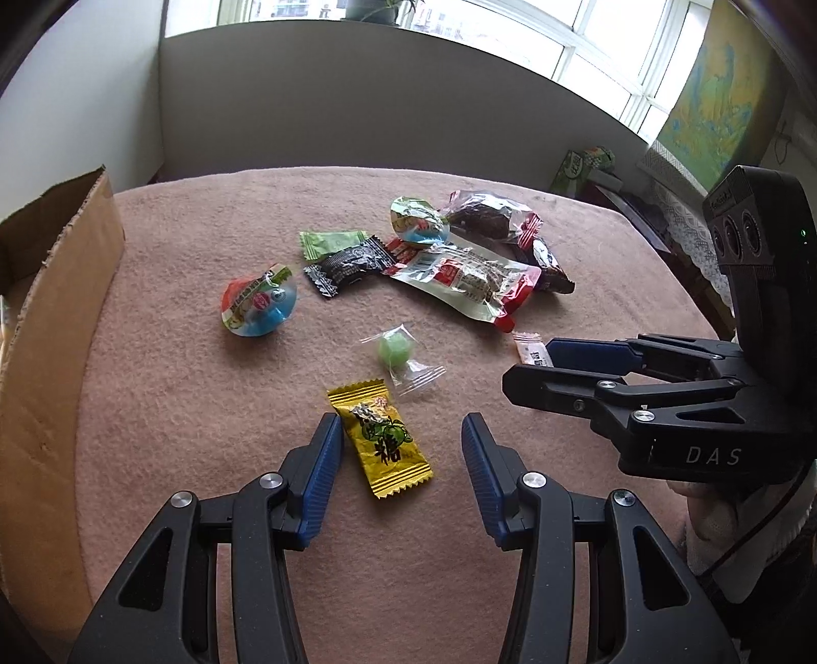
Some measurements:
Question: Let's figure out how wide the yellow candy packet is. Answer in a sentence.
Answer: The physical width of the yellow candy packet comes out to 0.8 in.

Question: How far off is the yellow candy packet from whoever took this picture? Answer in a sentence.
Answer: Measured from the camera, the yellow candy packet is 4.6 in away.

